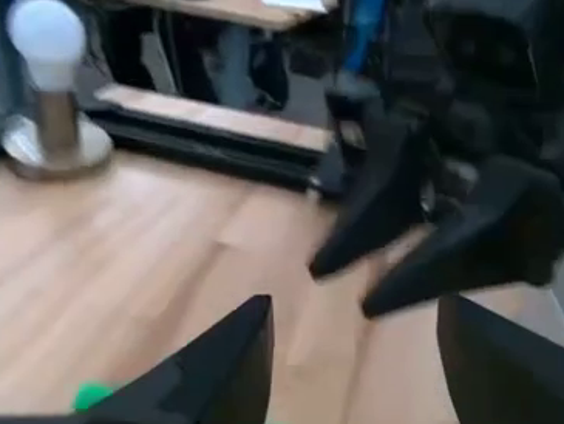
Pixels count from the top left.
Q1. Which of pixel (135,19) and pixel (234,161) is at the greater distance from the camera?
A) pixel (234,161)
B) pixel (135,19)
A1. B

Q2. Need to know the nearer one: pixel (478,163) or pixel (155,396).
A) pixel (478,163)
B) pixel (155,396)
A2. B

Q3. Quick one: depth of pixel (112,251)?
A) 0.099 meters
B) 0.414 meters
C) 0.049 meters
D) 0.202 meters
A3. B

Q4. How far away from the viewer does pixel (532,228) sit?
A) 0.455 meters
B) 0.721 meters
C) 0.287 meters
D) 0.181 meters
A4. D

